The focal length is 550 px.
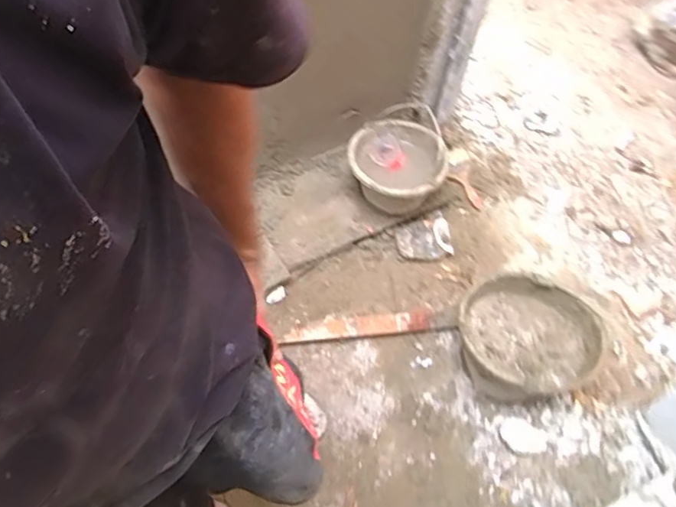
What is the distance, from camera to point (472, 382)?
1.308 m

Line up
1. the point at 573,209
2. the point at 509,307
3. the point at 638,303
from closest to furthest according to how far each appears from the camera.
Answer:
1. the point at 509,307
2. the point at 638,303
3. the point at 573,209

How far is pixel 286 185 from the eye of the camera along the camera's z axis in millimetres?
1515

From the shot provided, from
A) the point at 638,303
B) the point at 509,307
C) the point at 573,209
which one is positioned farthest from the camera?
the point at 573,209

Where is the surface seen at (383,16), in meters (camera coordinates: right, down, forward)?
(0.111, -0.584, 1.356)

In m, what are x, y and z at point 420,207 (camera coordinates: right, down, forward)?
(0.225, -0.125, 1.506)

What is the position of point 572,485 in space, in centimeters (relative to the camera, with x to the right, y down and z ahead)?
(49.9, 49.5, 119.8)

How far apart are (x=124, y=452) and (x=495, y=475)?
1.024 m

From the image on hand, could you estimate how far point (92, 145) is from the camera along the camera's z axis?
0.603 feet

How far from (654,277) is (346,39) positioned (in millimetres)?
1012

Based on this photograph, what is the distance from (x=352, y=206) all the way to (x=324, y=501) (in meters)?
0.733

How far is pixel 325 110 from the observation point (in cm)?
151.7

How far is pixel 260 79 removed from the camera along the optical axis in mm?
330

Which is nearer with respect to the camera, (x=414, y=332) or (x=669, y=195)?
(x=414, y=332)

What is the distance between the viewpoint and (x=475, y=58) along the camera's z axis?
1.858m

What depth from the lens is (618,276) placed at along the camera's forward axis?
146.6cm

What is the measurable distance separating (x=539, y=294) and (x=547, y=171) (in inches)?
20.69

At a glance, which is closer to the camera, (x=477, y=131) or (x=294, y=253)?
(x=294, y=253)

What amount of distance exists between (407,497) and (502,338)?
0.400 metres

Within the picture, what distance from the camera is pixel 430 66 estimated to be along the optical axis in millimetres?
1448

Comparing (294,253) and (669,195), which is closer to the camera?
(294,253)

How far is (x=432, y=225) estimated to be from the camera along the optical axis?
57.86 inches

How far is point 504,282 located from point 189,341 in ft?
3.383
